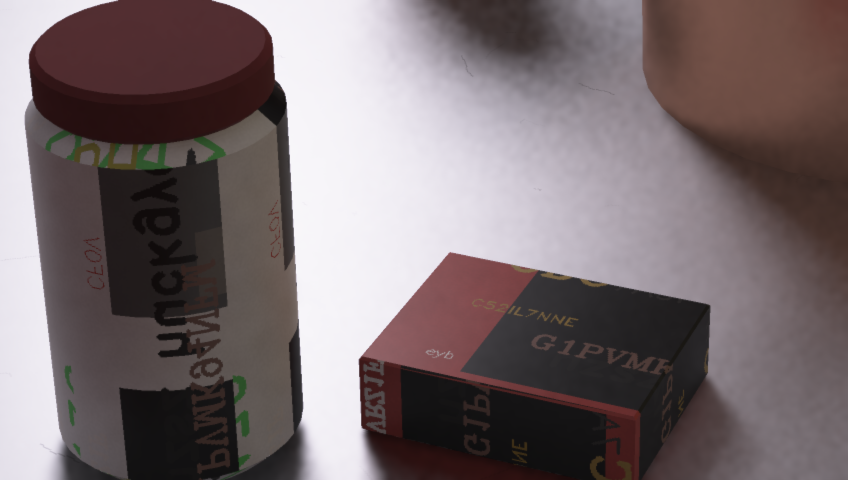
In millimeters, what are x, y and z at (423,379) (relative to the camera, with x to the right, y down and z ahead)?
(0, 41, 736)

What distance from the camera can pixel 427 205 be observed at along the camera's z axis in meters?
0.876

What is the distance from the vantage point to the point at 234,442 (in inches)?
28.46

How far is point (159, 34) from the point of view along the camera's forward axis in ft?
2.295

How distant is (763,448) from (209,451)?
6.44 inches

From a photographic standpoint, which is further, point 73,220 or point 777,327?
point 777,327

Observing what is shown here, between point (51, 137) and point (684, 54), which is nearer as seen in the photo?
point (51, 137)

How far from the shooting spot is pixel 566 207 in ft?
2.862

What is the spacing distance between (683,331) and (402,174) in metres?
0.176

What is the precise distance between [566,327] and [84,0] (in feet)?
1.166

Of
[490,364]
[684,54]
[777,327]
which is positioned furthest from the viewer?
[684,54]

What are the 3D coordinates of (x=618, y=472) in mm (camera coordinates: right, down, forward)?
(56, 67, 723)

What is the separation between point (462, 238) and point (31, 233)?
14.9cm

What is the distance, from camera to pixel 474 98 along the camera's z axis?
94.7cm

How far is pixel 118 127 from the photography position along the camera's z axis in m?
0.670

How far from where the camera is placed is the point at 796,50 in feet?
2.841

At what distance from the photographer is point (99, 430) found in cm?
72.2
